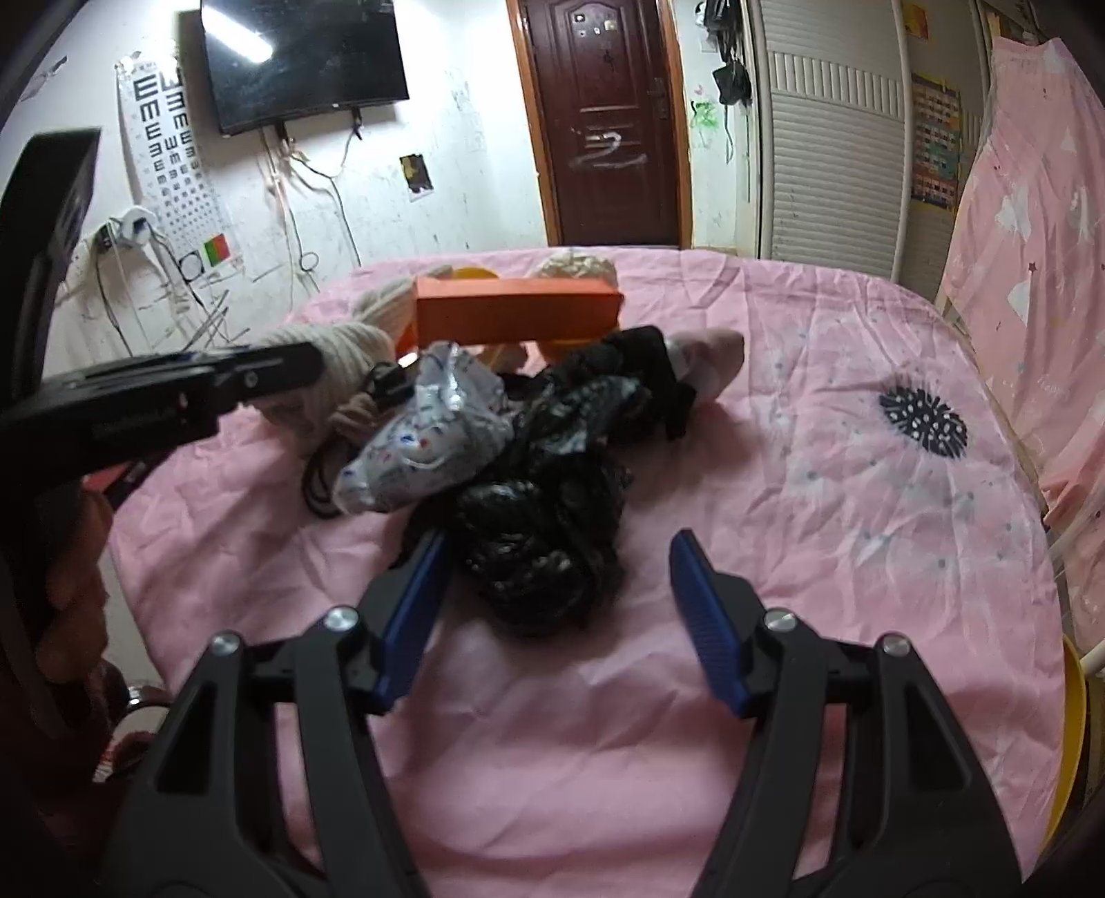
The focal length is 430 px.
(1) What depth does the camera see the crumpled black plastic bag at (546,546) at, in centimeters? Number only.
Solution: 10
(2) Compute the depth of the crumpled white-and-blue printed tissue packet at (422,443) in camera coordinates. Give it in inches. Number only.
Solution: 4
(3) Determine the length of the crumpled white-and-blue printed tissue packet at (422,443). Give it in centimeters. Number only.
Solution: 5
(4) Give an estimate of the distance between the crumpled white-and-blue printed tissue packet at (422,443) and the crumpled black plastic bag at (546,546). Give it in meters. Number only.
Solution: 0.04
